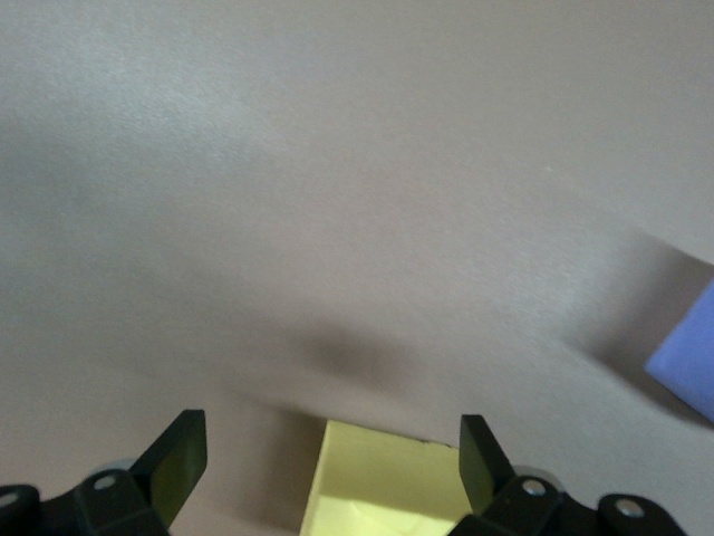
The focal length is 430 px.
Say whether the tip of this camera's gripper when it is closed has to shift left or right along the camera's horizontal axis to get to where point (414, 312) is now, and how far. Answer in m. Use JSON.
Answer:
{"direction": "right", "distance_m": 0.035}

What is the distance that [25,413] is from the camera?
19.7 cm

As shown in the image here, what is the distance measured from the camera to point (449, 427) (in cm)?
20.1

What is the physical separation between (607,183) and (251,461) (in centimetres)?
20.6

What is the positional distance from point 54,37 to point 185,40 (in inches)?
2.17

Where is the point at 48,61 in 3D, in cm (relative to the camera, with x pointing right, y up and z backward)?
(-13.3, 9.0, -18.3)

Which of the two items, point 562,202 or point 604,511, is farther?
point 562,202

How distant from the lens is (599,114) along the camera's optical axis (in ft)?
0.619

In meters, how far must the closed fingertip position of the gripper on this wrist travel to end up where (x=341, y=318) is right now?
0.052

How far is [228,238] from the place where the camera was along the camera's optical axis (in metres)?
0.191

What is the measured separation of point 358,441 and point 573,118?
16.8 centimetres

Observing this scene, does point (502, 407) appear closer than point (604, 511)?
No

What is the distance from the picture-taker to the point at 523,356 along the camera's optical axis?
0.199 metres

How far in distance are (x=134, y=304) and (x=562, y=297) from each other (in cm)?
19.4

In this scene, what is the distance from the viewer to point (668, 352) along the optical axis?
7.74 inches

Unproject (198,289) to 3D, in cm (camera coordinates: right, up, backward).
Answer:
(-7.3, -0.8, -19.3)

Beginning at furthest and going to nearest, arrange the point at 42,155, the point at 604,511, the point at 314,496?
the point at 42,155
the point at 314,496
the point at 604,511

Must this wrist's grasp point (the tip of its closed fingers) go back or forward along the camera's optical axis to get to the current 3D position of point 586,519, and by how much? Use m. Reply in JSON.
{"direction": "back", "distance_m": 0.064}

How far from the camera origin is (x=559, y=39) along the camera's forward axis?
0.608 ft

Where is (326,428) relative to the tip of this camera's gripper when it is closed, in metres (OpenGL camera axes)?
(-0.005, -0.007, -0.029)

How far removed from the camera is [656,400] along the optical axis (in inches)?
7.95

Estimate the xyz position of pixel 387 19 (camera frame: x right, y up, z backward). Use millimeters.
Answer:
(12, 108, -183)

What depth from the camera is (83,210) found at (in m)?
0.189

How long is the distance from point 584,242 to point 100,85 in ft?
0.731

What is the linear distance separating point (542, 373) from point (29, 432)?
23.9cm

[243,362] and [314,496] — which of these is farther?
[243,362]

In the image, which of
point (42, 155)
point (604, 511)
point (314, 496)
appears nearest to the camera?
point (604, 511)
